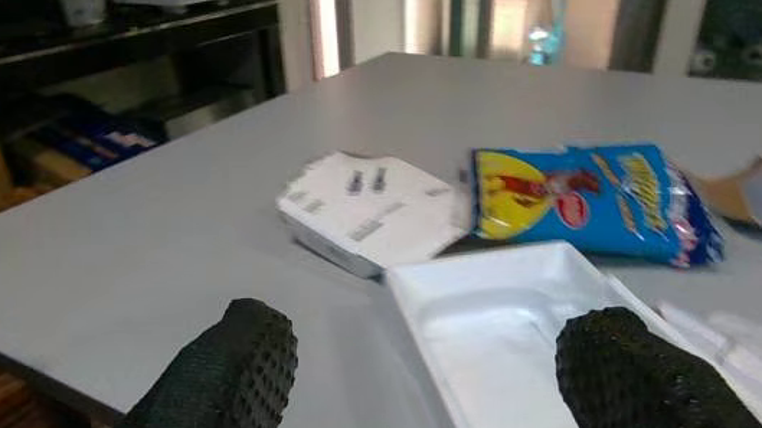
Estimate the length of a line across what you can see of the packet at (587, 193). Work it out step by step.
Physical size: about 14.0 cm
Edge pixels: (473, 177), (704, 211)
Apparent size = sqrt((704 - 473)^2 + (211 - 177)^2) = 233 px
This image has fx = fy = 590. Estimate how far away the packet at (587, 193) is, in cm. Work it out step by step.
Depth = focal length * physical size / apparent size = 590 * 14.0 / 233 = 35.5 cm
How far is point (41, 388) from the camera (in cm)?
29.4
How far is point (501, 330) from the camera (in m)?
0.297
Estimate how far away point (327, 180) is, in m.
0.385
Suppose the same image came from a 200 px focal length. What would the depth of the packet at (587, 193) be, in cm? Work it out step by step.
Depth = focal length * physical size / apparent size = 200 * 14.0 / 233 = 12.0 cm
